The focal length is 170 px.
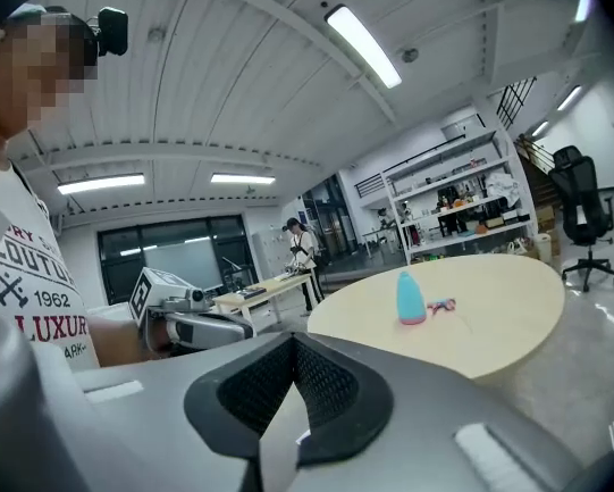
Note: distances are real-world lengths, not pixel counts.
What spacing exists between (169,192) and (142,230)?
3.784 feet

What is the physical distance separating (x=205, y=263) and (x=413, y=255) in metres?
4.349

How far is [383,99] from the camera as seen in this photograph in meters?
1.830

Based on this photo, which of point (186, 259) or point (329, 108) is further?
point (186, 259)

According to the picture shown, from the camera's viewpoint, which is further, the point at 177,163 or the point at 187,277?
the point at 187,277

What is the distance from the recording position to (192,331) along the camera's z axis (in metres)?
0.135

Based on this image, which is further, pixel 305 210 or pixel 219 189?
pixel 305 210

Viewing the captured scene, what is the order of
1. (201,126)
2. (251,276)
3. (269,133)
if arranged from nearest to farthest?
1. (201,126)
2. (269,133)
3. (251,276)

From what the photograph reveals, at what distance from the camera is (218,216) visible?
4.067 metres

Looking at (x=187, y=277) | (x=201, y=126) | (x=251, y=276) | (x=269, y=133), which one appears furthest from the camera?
(x=251, y=276)

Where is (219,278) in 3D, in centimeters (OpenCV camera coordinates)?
(-211.2, 80.6, 381.3)

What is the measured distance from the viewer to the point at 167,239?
3149 millimetres

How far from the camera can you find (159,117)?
3.941 feet

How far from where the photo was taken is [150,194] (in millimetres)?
2402

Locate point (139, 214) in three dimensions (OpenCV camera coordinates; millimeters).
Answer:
(-3376, -654, 2529)

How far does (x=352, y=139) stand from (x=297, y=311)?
343.5 centimetres

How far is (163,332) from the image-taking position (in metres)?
0.143

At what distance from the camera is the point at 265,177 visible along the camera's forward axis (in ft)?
9.245

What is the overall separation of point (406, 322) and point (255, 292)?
1.369m

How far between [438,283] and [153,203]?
4.416 metres

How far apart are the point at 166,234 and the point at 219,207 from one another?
1405mm

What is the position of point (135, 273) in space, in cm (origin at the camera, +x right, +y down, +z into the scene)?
(-350.1, 56.8, 254.0)

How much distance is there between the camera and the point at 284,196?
4.765 meters
